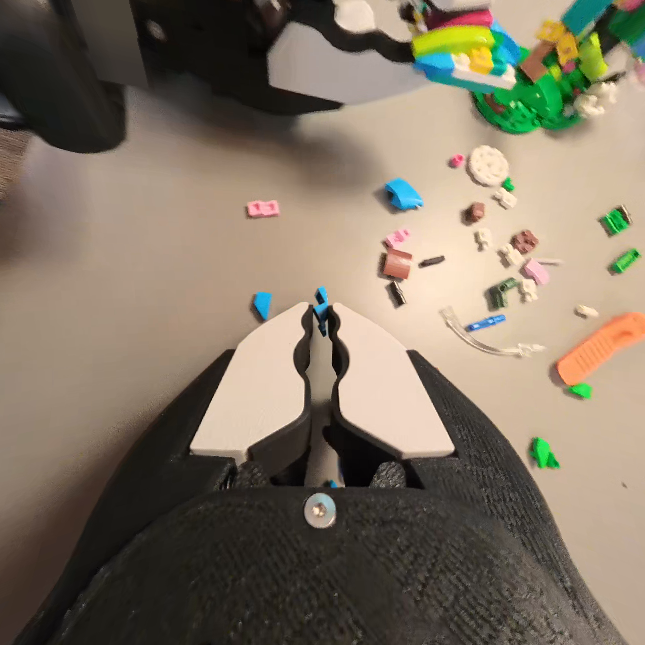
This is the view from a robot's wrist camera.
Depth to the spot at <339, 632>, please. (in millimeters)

Estimated at 37 millimeters.

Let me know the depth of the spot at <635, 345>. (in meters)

It's roughly 0.188 meters from the lens.

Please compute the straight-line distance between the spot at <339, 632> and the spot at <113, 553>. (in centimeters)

Best guess: 4.1 centimeters.

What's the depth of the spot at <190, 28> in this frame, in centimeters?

Depth: 12.1 centimeters.

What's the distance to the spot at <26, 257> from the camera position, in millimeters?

I'd say 141 millimeters.

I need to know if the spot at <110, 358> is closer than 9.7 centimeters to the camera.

Nope

